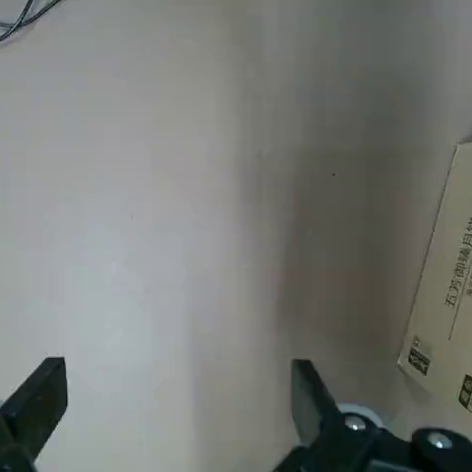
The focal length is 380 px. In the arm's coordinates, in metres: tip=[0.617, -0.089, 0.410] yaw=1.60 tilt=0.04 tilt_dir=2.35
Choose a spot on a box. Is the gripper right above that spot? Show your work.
Box: at (458, 344)
Where the gripper would land: (192, 248)
Gap right in the image ≈ 0.324 m
Gap up in the image ≈ -0.108 m
Image right, in the arm's axes = (cos(yaw), sin(yaw)) = (cos(1.60), sin(1.60)) = (-0.029, 1.000)
Image up, in the arm's axes = (-sin(yaw), cos(yaw)) = (-1.000, -0.029)
Move = gap right · image right + gap up · image up = 0.324 · (-0.029, 1.000) + (-0.108) · (-1.000, -0.029) = (0.099, 0.327) m
Goal = tip + move = (0.617, -0.089) + (0.099, 0.327) = (0.716, 0.238) m
Length of the move = √(0.099² + 0.327²) = 0.342 m
Lined up (within 0.02 m)? 0.342 ≥ 0.02, so no
